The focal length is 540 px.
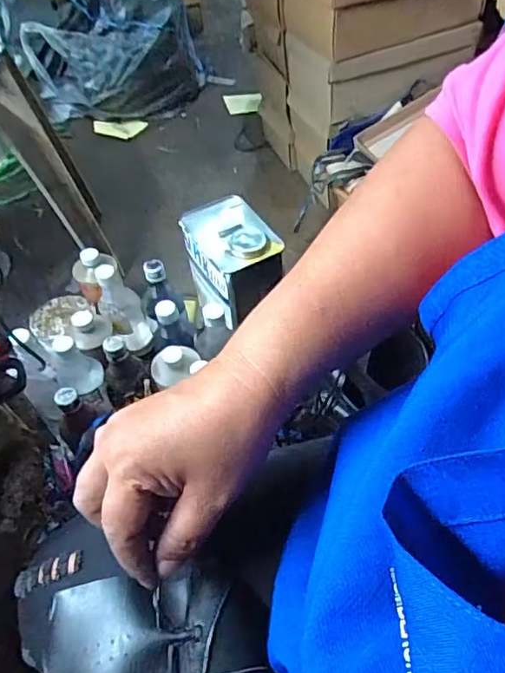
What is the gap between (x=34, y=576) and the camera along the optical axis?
32.9cm

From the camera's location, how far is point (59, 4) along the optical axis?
5.147 ft

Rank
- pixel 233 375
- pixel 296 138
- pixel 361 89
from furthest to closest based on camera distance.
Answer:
pixel 296 138, pixel 361 89, pixel 233 375

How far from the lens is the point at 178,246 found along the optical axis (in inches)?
48.55

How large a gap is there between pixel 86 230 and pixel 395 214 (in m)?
0.810

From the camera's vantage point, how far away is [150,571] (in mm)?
271

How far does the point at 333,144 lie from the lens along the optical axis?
3.560 feet

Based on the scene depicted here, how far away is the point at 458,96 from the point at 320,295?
12.8 centimetres

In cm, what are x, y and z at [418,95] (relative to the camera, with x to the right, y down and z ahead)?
(32.4, -45.5, 108.5)

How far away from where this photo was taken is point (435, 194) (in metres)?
0.284

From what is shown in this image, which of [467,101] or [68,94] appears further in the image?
[68,94]

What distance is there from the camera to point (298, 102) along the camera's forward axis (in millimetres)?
1144

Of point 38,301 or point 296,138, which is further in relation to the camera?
point 296,138

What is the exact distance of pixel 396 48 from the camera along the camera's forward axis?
1.020m

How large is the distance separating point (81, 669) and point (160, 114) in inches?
56.70

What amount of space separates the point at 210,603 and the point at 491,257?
0.744 ft

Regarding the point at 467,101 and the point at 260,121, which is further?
the point at 260,121

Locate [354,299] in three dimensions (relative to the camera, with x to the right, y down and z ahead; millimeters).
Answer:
(53, -18, 280)

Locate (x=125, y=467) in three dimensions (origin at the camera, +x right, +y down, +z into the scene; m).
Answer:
(-0.059, 0.063, 0.253)

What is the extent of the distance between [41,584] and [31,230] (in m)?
1.022

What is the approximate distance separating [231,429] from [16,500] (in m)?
0.340

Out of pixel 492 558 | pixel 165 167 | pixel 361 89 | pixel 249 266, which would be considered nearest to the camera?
pixel 492 558

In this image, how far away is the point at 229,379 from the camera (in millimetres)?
272
